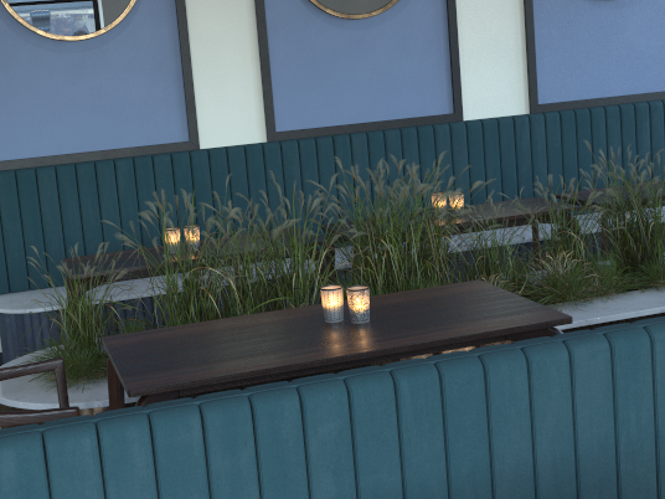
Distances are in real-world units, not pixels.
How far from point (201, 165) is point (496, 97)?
1998mm

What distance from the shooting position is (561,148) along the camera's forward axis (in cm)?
724

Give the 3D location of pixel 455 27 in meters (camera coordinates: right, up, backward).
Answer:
(0.78, 1.40, -6.92)

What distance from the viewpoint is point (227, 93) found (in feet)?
21.5

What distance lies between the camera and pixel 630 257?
5.31 meters

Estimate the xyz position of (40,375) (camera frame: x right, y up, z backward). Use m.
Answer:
(-1.17, -0.50, -4.39)

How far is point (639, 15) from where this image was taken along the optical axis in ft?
24.1

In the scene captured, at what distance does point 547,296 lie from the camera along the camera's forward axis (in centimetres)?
508

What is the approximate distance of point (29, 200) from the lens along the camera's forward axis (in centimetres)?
622

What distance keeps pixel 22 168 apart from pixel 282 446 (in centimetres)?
426

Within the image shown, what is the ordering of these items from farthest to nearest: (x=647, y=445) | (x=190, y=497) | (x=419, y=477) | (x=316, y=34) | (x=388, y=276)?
1. (x=316, y=34)
2. (x=388, y=276)
3. (x=647, y=445)
4. (x=419, y=477)
5. (x=190, y=497)

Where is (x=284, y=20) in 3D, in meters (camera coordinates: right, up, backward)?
(-0.29, 1.38, -6.60)

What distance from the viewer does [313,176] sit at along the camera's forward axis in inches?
264

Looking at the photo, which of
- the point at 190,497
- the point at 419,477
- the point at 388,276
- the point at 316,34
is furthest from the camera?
the point at 316,34

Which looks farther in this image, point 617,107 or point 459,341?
point 617,107

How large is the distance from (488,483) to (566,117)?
16.3ft

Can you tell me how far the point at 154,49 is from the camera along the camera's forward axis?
20.9ft

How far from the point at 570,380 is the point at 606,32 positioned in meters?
5.14

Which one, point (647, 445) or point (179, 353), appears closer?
point (647, 445)

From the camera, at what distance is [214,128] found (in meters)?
6.57

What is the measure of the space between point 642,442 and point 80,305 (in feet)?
8.00

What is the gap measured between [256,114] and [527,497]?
14.3 ft

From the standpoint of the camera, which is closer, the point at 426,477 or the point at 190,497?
the point at 190,497
